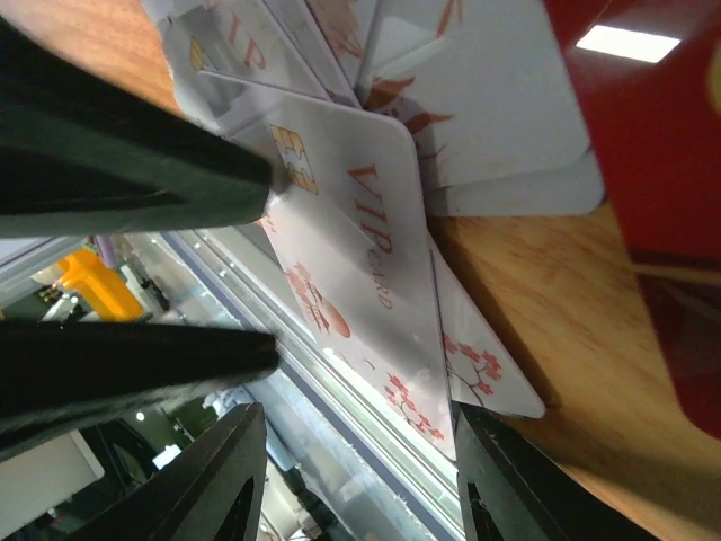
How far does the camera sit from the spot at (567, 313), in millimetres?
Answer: Close to 50 mm.
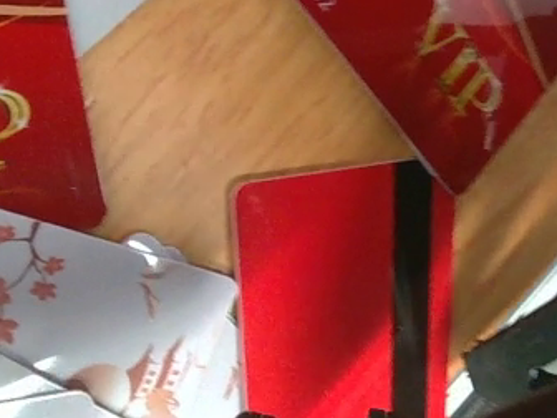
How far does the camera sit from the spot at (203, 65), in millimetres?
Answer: Close to 112 mm.
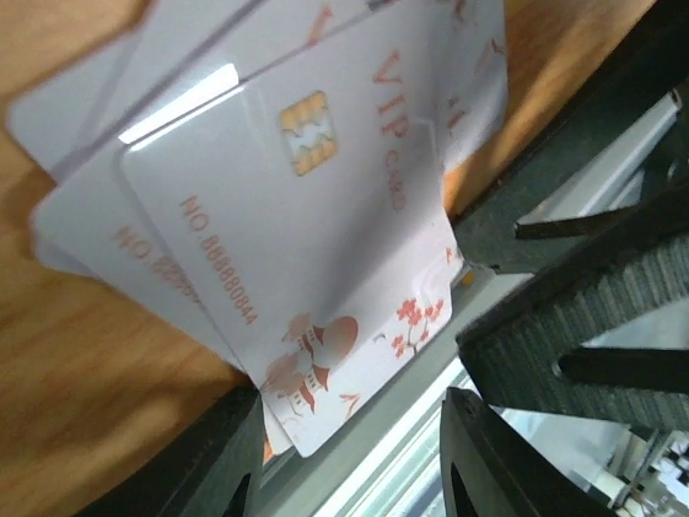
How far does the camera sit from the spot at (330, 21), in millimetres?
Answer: Close to 69 mm.
